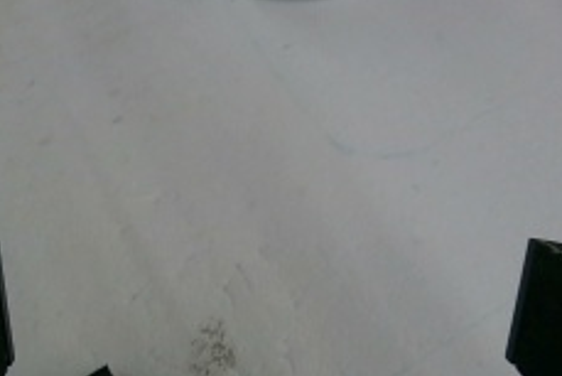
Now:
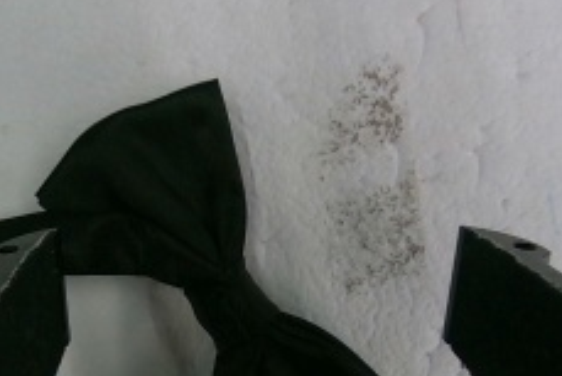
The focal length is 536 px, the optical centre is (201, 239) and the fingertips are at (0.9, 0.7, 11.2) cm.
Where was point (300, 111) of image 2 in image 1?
[168, 365]
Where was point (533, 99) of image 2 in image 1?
[308, 315]
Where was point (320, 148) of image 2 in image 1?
out of view
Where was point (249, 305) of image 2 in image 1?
out of view
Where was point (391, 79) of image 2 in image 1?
[219, 329]
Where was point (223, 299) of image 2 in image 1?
out of view
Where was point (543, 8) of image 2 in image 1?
[293, 263]
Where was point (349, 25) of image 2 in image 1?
[183, 304]
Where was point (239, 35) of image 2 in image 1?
[118, 330]
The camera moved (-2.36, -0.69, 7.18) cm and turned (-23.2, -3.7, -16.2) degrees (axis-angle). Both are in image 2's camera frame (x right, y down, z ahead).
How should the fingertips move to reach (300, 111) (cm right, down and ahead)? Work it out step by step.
Match in image 1: (168, 365)
Lens distortion: small
Corrected for the turn = (168, 365) rotated by (23.2, 3.7, 16.2) degrees = (200, 138)
Parallax in x = 200 - 300 = -100 px
Pixels from centre = 200 - 201 = -1 px
Depth = (focal length * move right - pixels from centre * move ahead) / parallax = (536 * (-2.36) - (-1) * 7.18) / (-100) = (-1264.96 - (-7.18)) / (-100) = -1257.78 / (-100) = 12.6 cm
Right of the camera = (x - centre x) * depth / focal length = (300 - 201) * 12.6 / 536 = 2.3 cm
Down from the camera = (y - centre y) * depth / focal length = (111 - 239) * 12.6 / 536 = -3.0 cm
From the fingertips = (right, down, depth) - fingertips = (2.3, -3.0, 12.6) - (0.9, 0.7, 11.2) = (1.4, -3.7, 1.4) cm
Would closing now pinch that exact spot? no
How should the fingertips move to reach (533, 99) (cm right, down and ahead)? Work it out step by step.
Match in image 1: (308, 315)
Lens distortion: small
Corrected for the turn = (308, 315) rotated by (23.2, 3.7, 16.2) degrees = (351, 130)
Parallax in x = 351 - 533 = -182 px
Pixels from centre = 351 - 201 = 150 px
Depth = (focal length * move right - pixels from centre * move ahead) / parallax = (536 * (-2.36) - 150 * 7.18) / (-182) = (-1264.96 - 1077) / (-182) = -2341.96 / (-182) = 12.9 cm
Right of the camera = (x - centre x) * depth / focal length = (533 - 201) * 12.9 / 536 = 8.0 cm
Down from the camera = (y - centre y) * depth / focal length = (99 - 239) * 12.9 / 536 = -3.4 cm
From the fingertips = (right, down, depth) - fingertips = (8.0, -3.4, 12.9) - (0.9, 0.7, 11.2) = (7.1, -4.1, 1.7) cm
Would closing now pinch that exact spot? no
